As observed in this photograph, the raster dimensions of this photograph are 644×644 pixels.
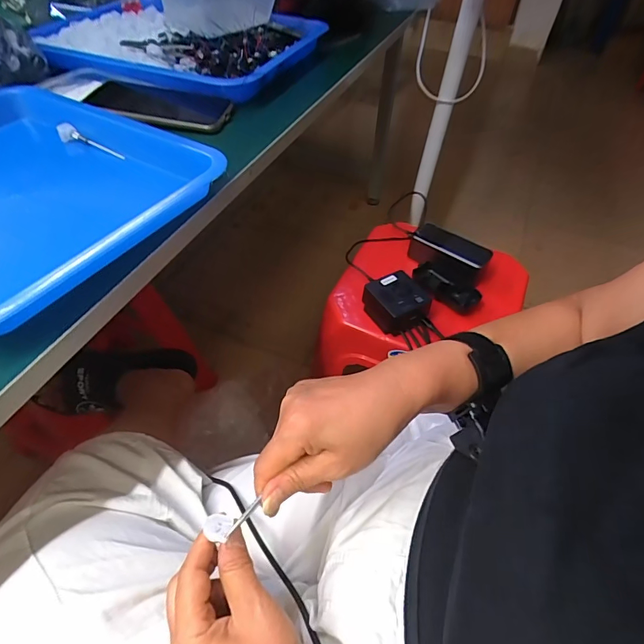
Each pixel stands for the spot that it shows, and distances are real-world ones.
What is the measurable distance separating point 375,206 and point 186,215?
1195mm

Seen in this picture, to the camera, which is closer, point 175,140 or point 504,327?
point 504,327

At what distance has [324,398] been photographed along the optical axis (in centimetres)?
28.9

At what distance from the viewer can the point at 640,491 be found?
7.71 inches

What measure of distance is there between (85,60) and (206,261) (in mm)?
824

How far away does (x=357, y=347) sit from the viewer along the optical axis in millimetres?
641

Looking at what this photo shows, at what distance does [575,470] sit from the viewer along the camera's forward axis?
0.216m

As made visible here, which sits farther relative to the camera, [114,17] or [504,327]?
[114,17]

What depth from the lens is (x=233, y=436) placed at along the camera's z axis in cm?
89.8

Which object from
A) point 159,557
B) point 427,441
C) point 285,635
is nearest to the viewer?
point 285,635

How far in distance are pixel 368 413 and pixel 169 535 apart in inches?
8.48

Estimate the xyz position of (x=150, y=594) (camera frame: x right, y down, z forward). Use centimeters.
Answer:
(-12.3, 19.5, 29.4)

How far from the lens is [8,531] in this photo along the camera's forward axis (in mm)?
307

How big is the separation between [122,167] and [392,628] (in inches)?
18.90

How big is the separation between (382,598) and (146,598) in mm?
167

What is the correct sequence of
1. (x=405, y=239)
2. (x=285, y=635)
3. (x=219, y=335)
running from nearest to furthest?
(x=285, y=635), (x=405, y=239), (x=219, y=335)

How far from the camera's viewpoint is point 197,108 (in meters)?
0.522

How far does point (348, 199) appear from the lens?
143.6cm

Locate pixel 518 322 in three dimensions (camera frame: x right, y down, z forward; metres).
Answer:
(0.171, 0.000, 0.356)

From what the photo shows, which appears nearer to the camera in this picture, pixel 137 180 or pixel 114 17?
pixel 137 180

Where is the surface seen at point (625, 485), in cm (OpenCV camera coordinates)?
(14.9, 8.0, 20.0)

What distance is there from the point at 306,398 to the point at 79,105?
419 mm

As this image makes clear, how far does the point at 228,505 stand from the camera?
403 millimetres
